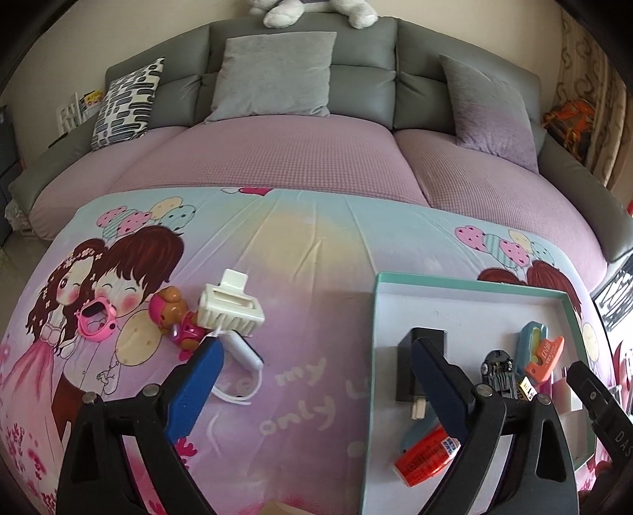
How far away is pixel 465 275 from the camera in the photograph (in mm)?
248

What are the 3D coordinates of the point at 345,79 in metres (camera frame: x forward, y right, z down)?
(0.651, 0.106, -0.679)

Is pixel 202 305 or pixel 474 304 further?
pixel 474 304

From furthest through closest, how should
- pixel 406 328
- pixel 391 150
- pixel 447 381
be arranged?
1. pixel 391 150
2. pixel 406 328
3. pixel 447 381

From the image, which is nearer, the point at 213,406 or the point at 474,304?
the point at 213,406

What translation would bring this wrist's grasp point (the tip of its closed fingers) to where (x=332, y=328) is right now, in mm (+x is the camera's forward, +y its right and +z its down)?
(82, 15, 14)

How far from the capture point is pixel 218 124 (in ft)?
1.951

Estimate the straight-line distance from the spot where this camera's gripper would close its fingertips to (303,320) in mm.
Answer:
87

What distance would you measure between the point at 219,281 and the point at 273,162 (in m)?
0.286

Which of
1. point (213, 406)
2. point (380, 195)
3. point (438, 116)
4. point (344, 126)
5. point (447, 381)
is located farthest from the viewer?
point (438, 116)

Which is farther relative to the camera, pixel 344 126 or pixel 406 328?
pixel 344 126

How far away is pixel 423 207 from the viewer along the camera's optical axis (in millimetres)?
342

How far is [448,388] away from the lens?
0.237ft

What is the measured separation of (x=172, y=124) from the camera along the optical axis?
76.0cm

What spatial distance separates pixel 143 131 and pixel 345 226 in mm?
983

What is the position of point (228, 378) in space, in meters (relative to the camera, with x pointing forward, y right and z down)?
(0.180, -0.073, 0.088)

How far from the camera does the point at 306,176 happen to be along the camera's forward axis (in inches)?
15.69

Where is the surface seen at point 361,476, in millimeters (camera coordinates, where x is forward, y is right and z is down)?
(132, 35, 152)

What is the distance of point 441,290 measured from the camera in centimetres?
21.9

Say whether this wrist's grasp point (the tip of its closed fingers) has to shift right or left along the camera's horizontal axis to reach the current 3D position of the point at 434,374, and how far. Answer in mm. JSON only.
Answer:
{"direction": "right", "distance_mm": 48}

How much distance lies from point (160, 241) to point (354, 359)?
0.272 m

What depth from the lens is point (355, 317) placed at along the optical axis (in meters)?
0.219

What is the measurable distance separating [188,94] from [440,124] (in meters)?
1.001

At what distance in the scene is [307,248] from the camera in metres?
0.270

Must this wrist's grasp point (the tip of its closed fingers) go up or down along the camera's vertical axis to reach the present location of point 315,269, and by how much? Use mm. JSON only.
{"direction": "up", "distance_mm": 39}

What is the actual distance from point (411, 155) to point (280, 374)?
0.631m

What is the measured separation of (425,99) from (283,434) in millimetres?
980
